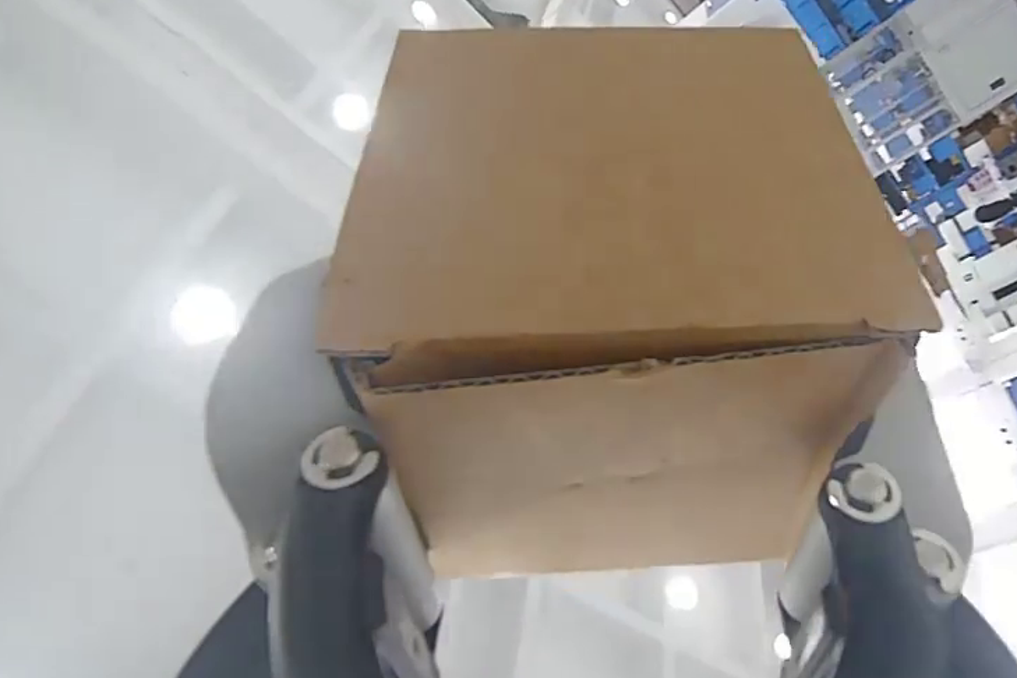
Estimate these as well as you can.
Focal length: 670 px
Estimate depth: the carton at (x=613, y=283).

It's roughly 3.5 in from the lens.

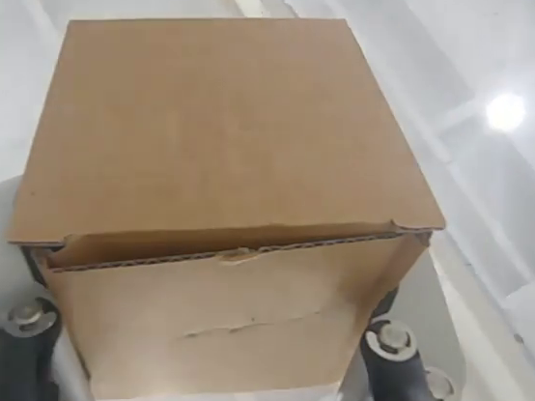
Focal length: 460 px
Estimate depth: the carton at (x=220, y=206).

It's roughly 3.3 in from the lens.

